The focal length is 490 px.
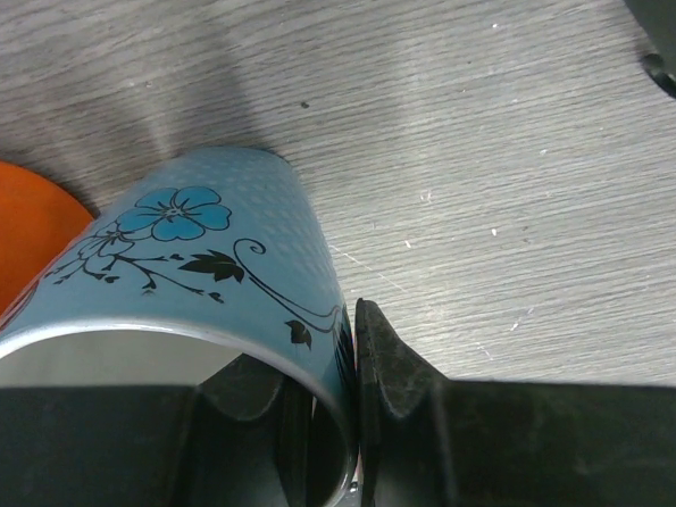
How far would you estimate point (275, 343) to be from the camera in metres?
0.09

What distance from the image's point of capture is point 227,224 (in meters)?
0.11

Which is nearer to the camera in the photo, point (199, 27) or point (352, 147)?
point (199, 27)

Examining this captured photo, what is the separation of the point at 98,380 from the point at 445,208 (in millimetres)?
132

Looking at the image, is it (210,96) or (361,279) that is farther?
(361,279)

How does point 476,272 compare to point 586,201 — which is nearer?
point 586,201

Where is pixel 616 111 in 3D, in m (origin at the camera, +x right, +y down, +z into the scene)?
(0.096, -0.049, 0.168)

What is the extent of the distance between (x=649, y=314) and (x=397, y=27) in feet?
0.57

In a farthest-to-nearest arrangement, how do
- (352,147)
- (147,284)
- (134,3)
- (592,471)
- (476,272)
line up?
1. (476,272)
2. (352,147)
3. (134,3)
4. (147,284)
5. (592,471)

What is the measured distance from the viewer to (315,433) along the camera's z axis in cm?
10.9

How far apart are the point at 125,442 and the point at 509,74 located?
0.16 meters

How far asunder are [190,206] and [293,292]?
3.3 centimetres

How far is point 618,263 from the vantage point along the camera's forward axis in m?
0.21

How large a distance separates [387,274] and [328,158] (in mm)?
59

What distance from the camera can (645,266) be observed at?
0.21 metres

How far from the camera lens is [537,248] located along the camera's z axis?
0.20 m

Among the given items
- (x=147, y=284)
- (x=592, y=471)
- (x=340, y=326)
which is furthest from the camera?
(x=340, y=326)

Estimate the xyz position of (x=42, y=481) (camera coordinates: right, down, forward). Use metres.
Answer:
(-0.018, 0.014, 0.030)

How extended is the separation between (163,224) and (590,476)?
9.3 cm

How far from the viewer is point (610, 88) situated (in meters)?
0.16

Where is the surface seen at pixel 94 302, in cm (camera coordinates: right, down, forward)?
(-4.1, 0.8, 8.3)

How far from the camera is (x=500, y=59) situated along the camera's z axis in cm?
15.7

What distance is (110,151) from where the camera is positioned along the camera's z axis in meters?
0.17
